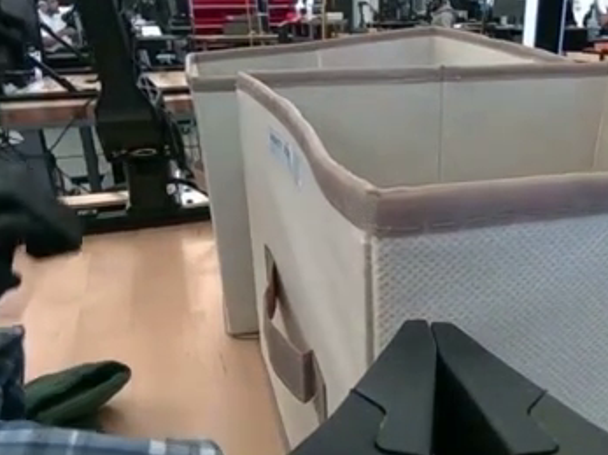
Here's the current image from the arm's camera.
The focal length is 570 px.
Question: Calculate the distance from the surface at [158, 293] to the surface at [55, 298]. Measure in cm. A rough figure will do. Just the number.
Answer: 10

Question: Could you estimate how far the surface at [137, 410] is from the camera, in cm? A rough figure will do. Just the number.
Answer: 40

Question: Could you figure out which of the surface at [144, 343] and the surface at [158, 293] is farther away?
Answer: surface at [158, 293]

Question: What distance separates the surface at [137, 410] from the surface at [25, 216], in cm? A rough figure will do. Just the number.
Answer: 19

Question: More than 25 cm between the camera and the surface at [55, 298]? Return a boolean.
Answer: True

Question: What's the depth of the surface at [25, 216] in this frame, in cm? A rough figure will do. Just the number.
Answer: 26

Question: distance from camera to the surface at [134, 387], in cm? A rough figure will do. Just the number.
Answer: 43

